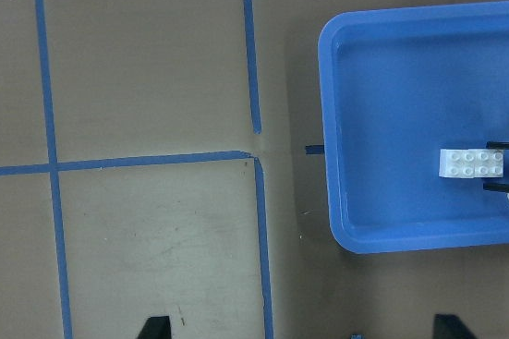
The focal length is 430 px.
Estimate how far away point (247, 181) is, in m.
0.505
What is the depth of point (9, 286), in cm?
51.2
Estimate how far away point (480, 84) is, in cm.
49.7
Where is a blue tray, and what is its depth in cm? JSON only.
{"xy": [419, 80], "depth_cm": 49.6}
